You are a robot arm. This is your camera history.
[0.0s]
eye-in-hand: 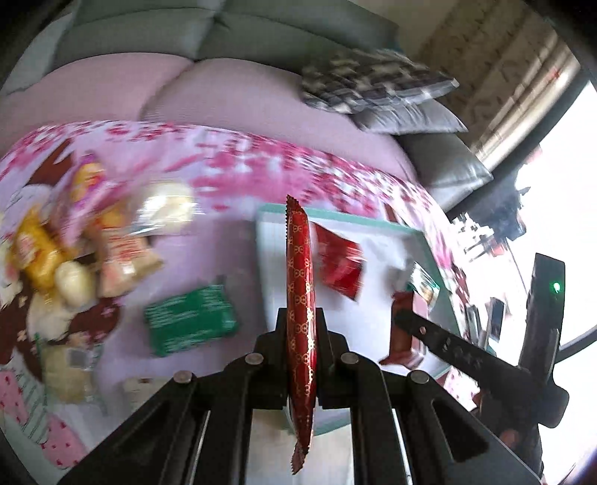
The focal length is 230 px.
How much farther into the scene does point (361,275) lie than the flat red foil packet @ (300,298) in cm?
Approx. 14.6 cm
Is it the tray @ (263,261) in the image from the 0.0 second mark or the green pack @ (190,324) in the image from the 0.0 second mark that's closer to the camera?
The green pack
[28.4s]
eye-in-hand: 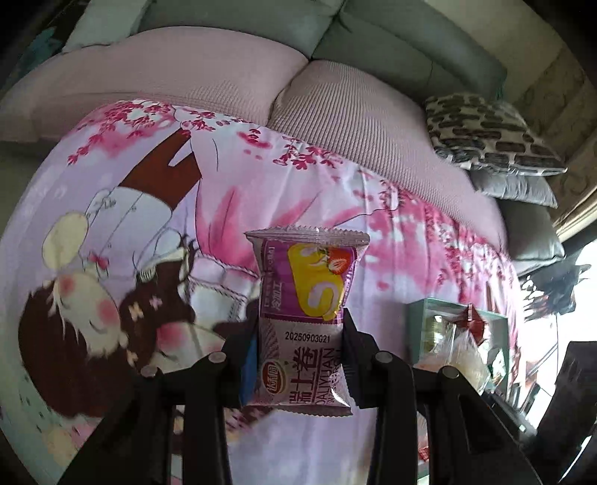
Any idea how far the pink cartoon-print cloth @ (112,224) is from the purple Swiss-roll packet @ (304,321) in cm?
Approx. 20.1 cm
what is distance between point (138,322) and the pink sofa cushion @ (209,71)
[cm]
Approx. 47.6 cm
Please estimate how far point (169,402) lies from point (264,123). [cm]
Approx. 40.8 cm
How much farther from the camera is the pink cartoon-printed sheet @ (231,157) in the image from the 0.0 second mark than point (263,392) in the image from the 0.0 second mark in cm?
Approx. 23.5 cm
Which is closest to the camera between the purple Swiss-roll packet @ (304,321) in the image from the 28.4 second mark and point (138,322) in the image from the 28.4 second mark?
The purple Swiss-roll packet @ (304,321) in the image from the 28.4 second mark
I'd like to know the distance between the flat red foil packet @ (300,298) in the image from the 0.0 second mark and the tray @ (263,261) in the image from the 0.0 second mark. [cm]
Approx. 13.6 cm
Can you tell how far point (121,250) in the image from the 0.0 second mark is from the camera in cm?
Approx. 14.6 cm
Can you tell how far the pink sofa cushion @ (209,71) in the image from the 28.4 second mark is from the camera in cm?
Approx. 33.1 cm
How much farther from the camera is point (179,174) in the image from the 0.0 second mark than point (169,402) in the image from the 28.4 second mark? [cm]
18.6 cm
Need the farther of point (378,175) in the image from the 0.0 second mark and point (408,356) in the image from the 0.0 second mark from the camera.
Point (378,175) in the image from the 0.0 second mark
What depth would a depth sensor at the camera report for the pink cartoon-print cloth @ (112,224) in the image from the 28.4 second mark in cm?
Approx. 16.4 cm
